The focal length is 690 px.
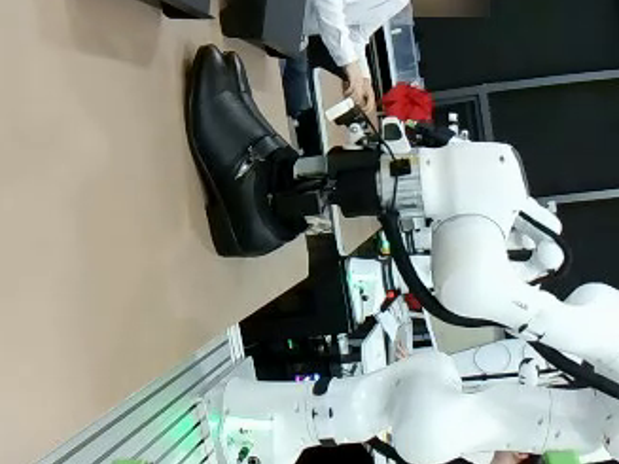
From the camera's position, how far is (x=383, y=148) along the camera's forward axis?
82.1 cm

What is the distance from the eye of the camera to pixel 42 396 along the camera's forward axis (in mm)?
484

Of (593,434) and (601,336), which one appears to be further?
(593,434)

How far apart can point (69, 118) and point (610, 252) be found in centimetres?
417.7

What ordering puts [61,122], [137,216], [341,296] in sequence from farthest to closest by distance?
1. [341,296]
2. [137,216]
3. [61,122]

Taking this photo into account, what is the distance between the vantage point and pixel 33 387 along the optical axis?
0.474 m

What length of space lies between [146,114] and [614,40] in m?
3.994

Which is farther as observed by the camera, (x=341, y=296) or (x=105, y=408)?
(x=341, y=296)

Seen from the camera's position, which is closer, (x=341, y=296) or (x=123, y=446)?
(x=123, y=446)

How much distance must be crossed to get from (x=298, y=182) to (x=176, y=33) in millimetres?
242

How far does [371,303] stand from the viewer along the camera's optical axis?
2.278 metres

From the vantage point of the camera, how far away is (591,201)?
163.34 inches

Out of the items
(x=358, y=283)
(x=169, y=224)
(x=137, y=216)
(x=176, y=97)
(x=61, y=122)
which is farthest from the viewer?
(x=358, y=283)

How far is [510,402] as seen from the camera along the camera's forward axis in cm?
93.7

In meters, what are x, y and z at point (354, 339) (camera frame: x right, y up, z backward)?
(0.145, -0.346, -2.188)

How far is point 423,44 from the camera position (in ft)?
14.238

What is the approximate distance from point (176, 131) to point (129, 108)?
11.0cm

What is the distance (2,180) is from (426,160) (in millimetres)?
500

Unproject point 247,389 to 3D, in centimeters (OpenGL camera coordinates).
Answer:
(-10.6, -26.0, -112.1)

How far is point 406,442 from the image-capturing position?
981 millimetres

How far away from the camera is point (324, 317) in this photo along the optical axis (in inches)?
80.53

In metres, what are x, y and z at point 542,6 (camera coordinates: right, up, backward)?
(1.460, 1.457, -4.053)

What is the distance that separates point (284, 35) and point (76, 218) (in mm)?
591
